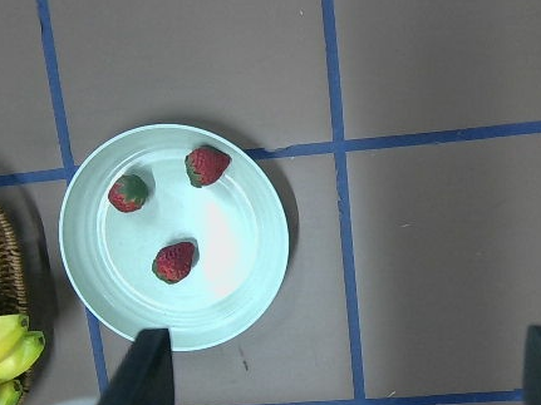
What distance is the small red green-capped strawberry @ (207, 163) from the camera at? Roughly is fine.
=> 19 inches.
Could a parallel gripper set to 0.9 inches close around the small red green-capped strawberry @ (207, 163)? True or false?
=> False.
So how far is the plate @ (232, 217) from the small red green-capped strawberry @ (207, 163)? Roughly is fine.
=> 2 inches.
